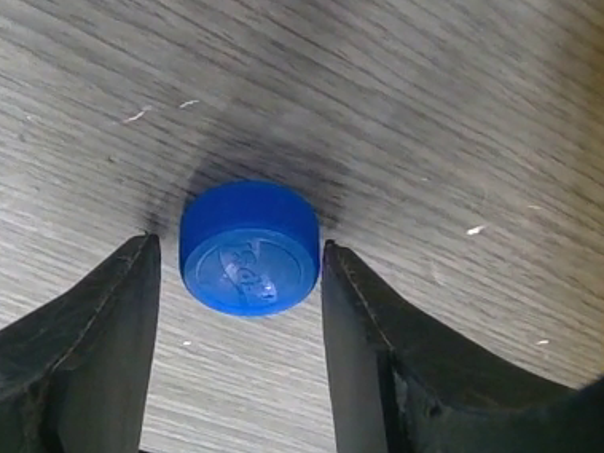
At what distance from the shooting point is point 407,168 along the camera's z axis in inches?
5.58

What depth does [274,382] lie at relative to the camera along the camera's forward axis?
0.638 feet

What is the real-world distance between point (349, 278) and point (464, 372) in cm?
3.9

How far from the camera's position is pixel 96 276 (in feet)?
0.380

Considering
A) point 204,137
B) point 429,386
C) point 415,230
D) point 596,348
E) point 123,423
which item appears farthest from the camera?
point 596,348

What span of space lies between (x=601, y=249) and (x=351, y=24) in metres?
0.084

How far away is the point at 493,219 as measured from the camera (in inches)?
6.05

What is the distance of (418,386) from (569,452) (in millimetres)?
34

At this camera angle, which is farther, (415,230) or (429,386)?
(415,230)

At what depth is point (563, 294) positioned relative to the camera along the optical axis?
0.173m

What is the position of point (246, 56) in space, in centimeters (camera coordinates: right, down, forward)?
(-1.0, -3.0, 12.1)

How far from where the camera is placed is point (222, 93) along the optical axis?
126mm

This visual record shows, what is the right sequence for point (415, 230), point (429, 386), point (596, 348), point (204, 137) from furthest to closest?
1. point (596, 348)
2. point (415, 230)
3. point (204, 137)
4. point (429, 386)

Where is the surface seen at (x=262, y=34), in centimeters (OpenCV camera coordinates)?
(-0.7, -3.3, 11.8)

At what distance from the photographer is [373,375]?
0.274ft

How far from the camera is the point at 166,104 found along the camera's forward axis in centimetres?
12.7

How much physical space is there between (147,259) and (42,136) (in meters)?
0.032

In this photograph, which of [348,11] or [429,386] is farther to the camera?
[348,11]

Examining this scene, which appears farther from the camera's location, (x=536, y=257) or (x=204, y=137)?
(x=536, y=257)

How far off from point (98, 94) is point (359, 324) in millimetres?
65

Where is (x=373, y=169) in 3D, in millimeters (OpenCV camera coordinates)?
(14, -12, 141)

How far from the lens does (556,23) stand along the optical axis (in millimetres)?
120

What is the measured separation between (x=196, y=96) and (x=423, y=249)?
0.064 meters
